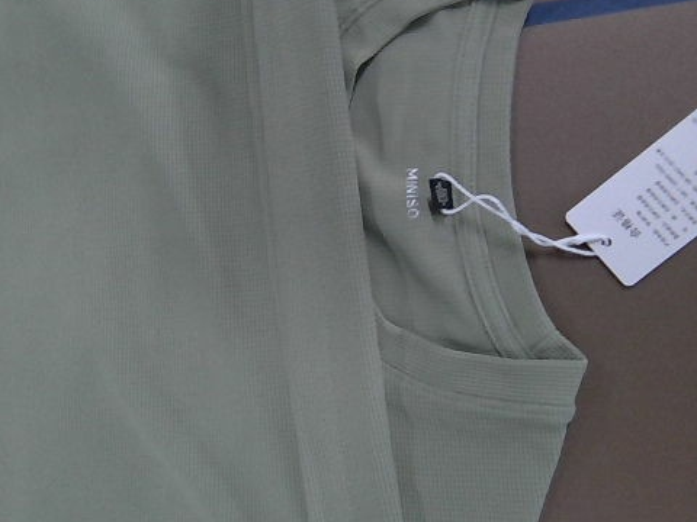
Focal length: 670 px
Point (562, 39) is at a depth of 0.293 m.
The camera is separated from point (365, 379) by 0.299 m.
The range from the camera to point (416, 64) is 0.307 m.
